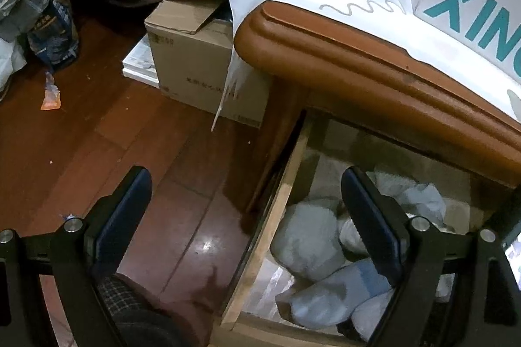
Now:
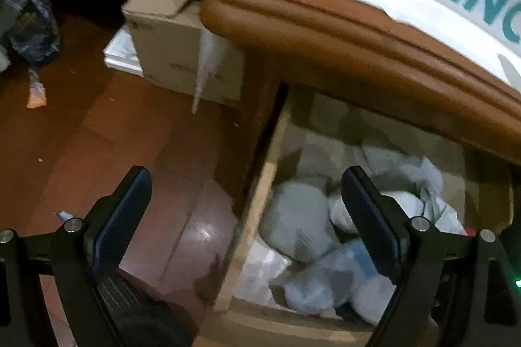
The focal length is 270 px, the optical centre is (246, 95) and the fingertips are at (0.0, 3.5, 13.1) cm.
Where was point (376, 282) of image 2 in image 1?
[378, 300]
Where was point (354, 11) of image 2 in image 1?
[378, 49]
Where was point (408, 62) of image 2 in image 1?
[424, 99]
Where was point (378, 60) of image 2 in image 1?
[396, 97]
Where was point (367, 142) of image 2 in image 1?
[379, 168]
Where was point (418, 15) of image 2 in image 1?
[436, 54]
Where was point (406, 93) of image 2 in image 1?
[420, 126]
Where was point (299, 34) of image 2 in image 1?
[325, 69]
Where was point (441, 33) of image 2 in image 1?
[456, 72]
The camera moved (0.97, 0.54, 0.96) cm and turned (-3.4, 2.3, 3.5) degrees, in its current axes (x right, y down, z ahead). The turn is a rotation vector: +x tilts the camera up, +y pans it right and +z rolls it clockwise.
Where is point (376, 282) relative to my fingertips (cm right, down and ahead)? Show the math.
Match in image 1: (378, 300)
Lens distortion: too large to triangulate
Estimated depth ≈ 16.6 cm
Right of the camera ≈ 10.9 cm
Down from the camera ≈ 15.7 cm
From the fingertips = (right, down, depth) − fingertips = (10.9, 15.7, 16.6) − (0.0, 3.5, 13.1) = (10.9, 12.2, 3.5) cm
Between the fingers? no
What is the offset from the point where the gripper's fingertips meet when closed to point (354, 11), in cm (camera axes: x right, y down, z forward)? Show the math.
Match in image 1: (378, 49)
Lens distortion: too large to triangulate
Estimated depth ≈ 11.7 cm
Right of the camera ≈ 5.1 cm
Down from the camera ≈ -4.1 cm
From the fingertips = (right, down, depth) − fingertips = (5.1, -4.1, 11.7) − (0.0, 3.5, 13.1) = (5.1, -7.6, -1.4) cm
Between the fingers? no
